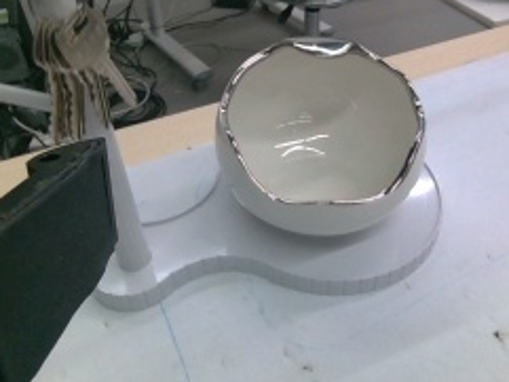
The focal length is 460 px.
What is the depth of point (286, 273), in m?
0.285
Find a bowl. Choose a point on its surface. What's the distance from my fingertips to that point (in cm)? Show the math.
Where the fingertips would meet: pixel (327, 158), depth ~ 11.2 cm
Bowl: pixel (319, 117), depth ~ 34.6 cm
Ahead = object depth - fingertip depth = 34.6 - 11.2 = 23.4 cm
Right of the fingertips ~ 1.7 cm
Down from the fingertips ~ -1.8 cm
Straight-line distance = sqrt(ahead**2 + right**2 + down**2) = sqrt(23.4**2 + 1.7**2 + (-1.8)**2) = 23.5 cm
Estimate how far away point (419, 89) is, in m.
0.477
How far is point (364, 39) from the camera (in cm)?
206.4
